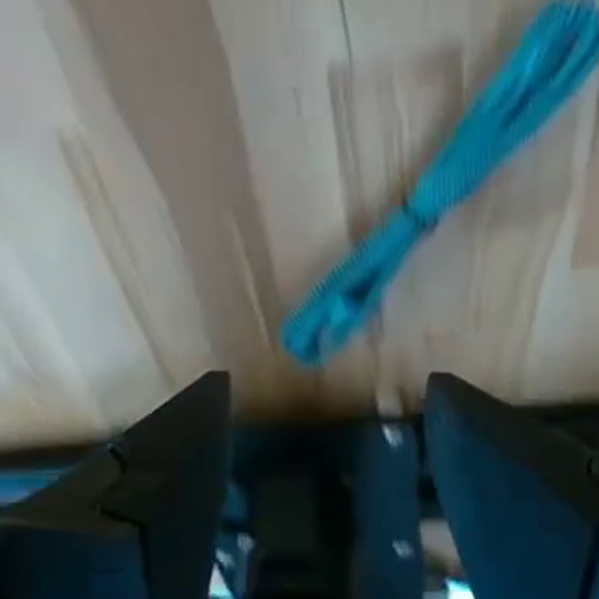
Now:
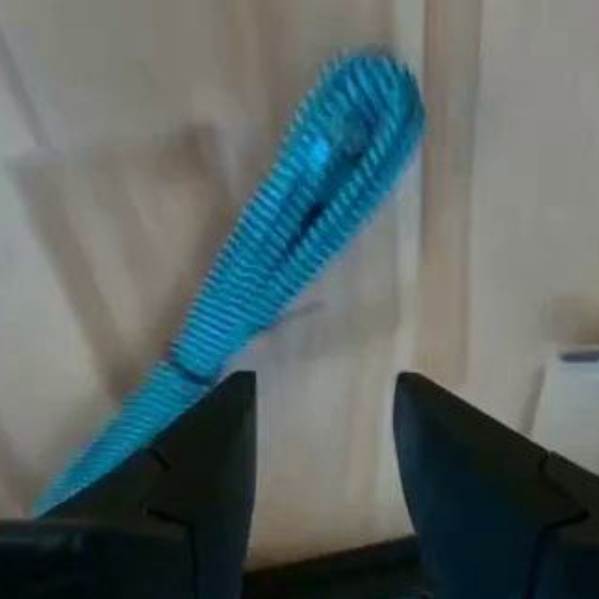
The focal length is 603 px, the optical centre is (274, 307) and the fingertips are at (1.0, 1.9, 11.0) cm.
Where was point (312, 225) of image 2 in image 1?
[521, 111]
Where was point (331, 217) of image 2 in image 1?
[534, 106]
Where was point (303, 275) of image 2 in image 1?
[510, 149]
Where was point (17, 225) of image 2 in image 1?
[320, 109]
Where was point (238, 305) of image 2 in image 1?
[459, 170]
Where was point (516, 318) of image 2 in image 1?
out of view
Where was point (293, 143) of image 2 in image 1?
[516, 55]
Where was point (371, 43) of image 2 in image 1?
out of view
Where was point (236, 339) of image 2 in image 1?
[453, 197]
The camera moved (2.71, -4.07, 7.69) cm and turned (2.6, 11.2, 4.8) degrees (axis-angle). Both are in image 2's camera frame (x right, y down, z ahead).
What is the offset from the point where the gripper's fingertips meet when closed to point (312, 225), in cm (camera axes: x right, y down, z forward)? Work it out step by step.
In image 1: (521, 111)
Lens distortion: small
With the camera's turn undone = (521, 111) rotated by (-2.6, -11.2, -4.8) degrees = (375, 137)
Disparity in y = 137 - 225 = -88 px
Pixels from centre = 137 - 307 = -170 px
Depth = (focal length * move down - pixels from centre * move ahead) / disparity = (603 * (-4.07) - (-170) * 7.69) / (-88) = (-2454.21 - (-1307.3)) / (-88) = -1146.91 / (-88) = 13.0 cm
Right of the camera = (x - centre x) * depth / focal length = (312 - 274) * 13.0 / 603 = 0.8 cm
Down from the camera = (y - centre y) * depth / focal length = (225 - 307) * 13.0 / 603 = -1.8 cm
From the fingertips = (right, down, depth) - fingertips = (0.8, -1.8, 13.0) - (1.0, 1.9, 11.0) = (-0.2, -3.7, 2.0) cm
Between the fingers? no
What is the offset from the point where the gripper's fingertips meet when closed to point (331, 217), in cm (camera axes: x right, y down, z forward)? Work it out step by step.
In image 1: (534, 106)
Lens distortion: small
With the camera's turn undone = (534, 106) rotated by (-2.6, -11.2, -4.8) degrees = (386, 132)
Disparity in y = 132 - 217 = -85 px
Pixels from centre = 132 - 307 = -175 px
Depth = (focal length * move down - pixels from centre * move ahead) / disparity = (603 * (-4.07) - (-175) * 7.69) / (-85) = (-2454.21 - (-1345.75)) / (-85) = -1108.46 / (-85) = 13.0 cm
Right of the camera = (x - centre x) * depth / focal length = (331 - 274) * 13.0 / 603 = 1.2 cm
Down from the camera = (y - centre y) * depth / focal length = (217 - 307) * 13.0 / 603 = -1.9 cm
From the fingertips = (right, down, depth) - fingertips = (1.2, -1.9, 13.0) - (1.0, 1.9, 11.0) = (0.2, -3.8, 2.0) cm
Between the fingers? no
